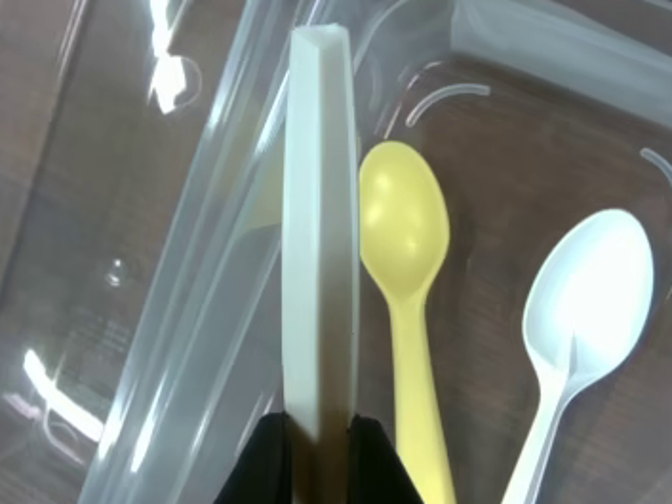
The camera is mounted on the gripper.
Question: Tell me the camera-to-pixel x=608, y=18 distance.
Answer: around 0.207 m

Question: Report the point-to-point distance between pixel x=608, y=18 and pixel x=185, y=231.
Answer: around 0.174 m

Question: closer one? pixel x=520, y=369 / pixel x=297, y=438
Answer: pixel x=297, y=438

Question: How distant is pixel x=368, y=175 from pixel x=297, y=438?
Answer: around 0.137 m

